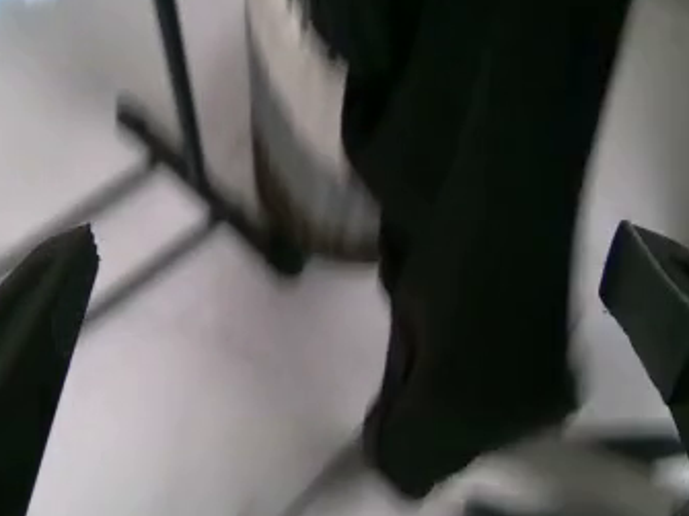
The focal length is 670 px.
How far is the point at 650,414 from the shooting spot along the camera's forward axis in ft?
2.752

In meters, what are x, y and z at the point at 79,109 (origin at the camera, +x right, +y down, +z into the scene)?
(-0.417, -0.232, 1.018)

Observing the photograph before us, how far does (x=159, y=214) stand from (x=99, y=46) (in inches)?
14.25

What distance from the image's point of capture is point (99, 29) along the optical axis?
110.7 cm

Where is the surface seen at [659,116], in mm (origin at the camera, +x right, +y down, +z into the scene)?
(499, -226, 1100)

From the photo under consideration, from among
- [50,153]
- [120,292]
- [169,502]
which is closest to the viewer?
[169,502]

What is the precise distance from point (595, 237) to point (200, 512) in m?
0.648

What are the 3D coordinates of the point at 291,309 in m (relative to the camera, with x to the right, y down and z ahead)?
(-0.072, 0.068, 0.876)

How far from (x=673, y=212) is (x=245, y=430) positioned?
2.256 ft

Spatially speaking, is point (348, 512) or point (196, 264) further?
point (196, 264)

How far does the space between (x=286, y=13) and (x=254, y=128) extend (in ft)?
0.983

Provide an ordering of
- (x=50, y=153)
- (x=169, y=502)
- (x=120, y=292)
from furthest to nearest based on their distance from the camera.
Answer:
(x=50, y=153) > (x=120, y=292) > (x=169, y=502)

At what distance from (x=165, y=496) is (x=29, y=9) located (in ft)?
2.845

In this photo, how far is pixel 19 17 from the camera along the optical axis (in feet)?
3.627

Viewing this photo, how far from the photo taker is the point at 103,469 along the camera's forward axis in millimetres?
746

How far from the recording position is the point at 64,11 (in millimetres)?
1120

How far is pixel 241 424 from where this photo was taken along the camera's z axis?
2.594ft

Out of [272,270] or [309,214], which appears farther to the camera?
[272,270]

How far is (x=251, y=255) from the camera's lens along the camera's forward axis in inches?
35.79

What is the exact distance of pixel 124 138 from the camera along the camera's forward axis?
3.271ft

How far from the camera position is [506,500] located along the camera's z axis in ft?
1.745

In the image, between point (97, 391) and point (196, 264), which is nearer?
point (97, 391)

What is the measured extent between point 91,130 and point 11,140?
0.120 m
